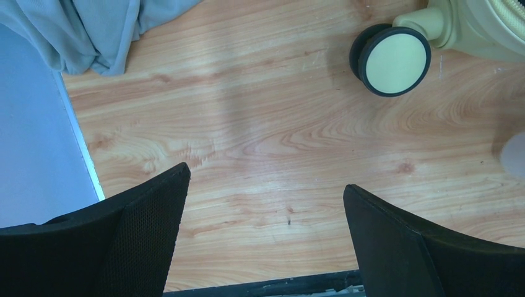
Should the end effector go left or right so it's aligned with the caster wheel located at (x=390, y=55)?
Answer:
The answer is right.
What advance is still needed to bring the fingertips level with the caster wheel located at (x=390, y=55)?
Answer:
About 11.1 cm, forward only.
